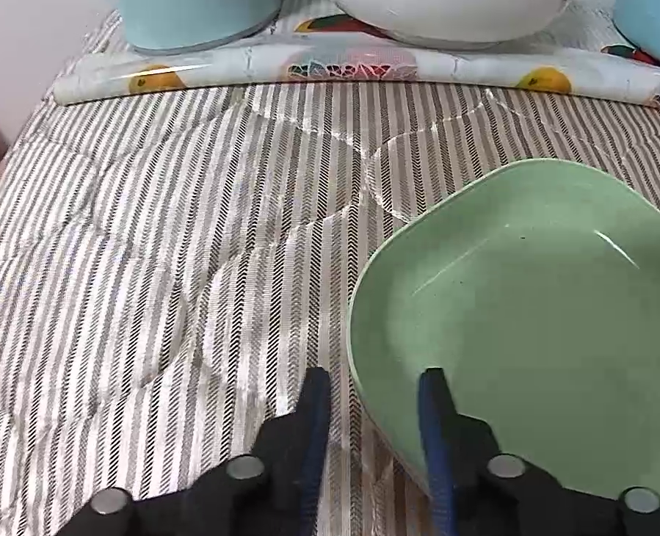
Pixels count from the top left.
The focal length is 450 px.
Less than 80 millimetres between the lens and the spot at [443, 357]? No.
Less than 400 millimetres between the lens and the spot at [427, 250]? Yes.
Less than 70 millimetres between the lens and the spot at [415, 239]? No.
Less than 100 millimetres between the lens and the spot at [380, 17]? No.
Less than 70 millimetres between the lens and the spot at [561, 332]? No.
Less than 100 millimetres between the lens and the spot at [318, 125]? No.
